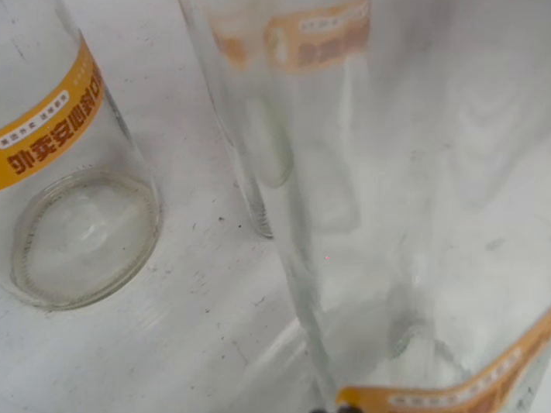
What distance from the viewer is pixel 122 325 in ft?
0.773

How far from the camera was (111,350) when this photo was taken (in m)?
0.230

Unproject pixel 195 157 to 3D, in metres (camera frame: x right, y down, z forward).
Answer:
(-0.041, -0.026, 0.281)

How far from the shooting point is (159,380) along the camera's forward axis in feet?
0.719

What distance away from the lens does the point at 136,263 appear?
0.809 feet

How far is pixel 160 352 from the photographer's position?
22.6cm

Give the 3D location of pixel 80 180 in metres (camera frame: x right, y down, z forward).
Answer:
(-0.069, -0.010, 0.199)

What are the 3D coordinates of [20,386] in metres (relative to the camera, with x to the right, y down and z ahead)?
(-0.099, 0.064, 0.229)

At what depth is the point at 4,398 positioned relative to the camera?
0.228 meters

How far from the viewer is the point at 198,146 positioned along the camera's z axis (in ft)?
0.938

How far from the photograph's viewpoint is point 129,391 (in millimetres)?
219

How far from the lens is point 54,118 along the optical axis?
175 mm
